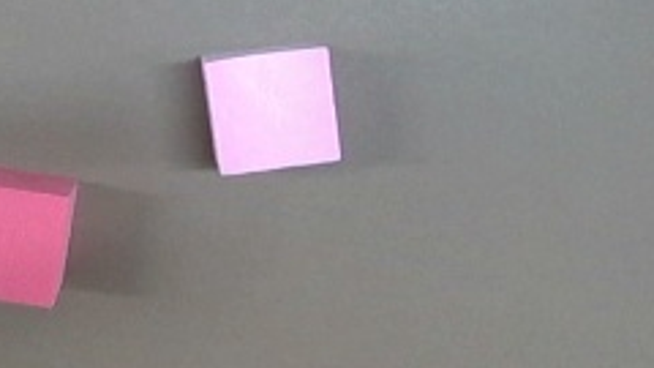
[request] How wide does the hand have to open to take the small matte light pink cube at pixel 271,99? Round it. Reply in plain English.
[reply] The real-world width of the small matte light pink cube at pixel 271,99 is close to 6 cm.
[request] Can you tell how far the small matte light pink cube at pixel 271,99 is from the camera? Round it. Reply in plain English.
[reply] From the lens, the small matte light pink cube at pixel 271,99 is about 53 cm away.
[request] depth of the pink block at pixel 4,252
Round it. Reply in plain English.
[reply] The distance between the camera and the pink block at pixel 4,252 comes out to 54 cm.
